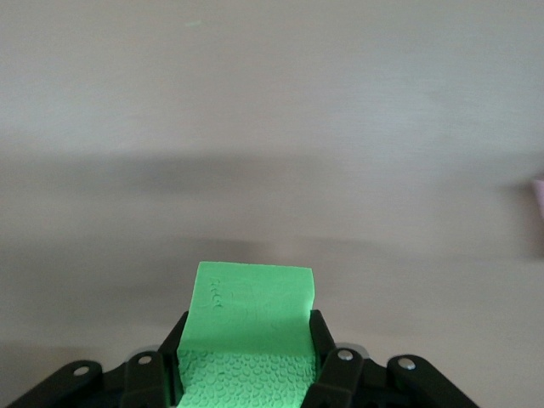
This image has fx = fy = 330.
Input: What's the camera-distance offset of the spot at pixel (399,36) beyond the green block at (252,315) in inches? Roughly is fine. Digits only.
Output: 3
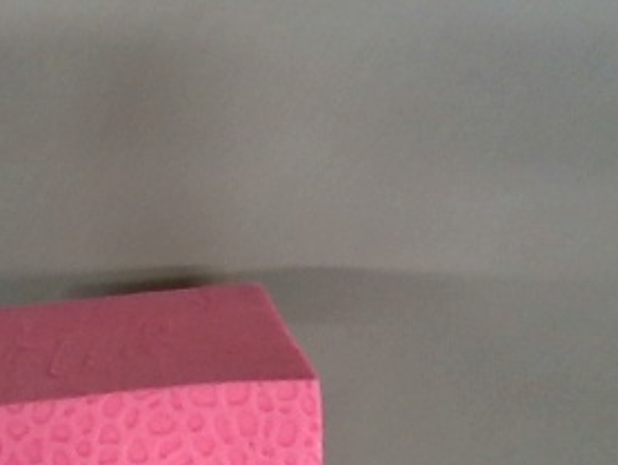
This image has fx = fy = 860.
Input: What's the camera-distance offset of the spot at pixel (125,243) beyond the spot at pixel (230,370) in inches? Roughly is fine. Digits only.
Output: 3
